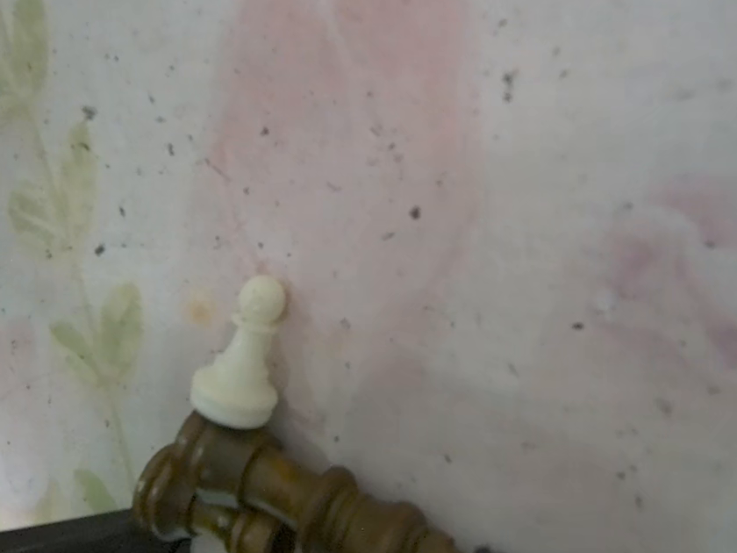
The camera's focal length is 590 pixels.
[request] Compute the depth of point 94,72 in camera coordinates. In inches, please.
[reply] 4.9 in
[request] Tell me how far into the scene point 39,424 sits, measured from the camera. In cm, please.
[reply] 16.2 cm
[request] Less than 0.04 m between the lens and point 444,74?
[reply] nope
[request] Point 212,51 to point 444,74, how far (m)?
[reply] 0.047 m
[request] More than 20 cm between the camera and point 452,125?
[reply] nope
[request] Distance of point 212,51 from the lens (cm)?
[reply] 10.8 cm
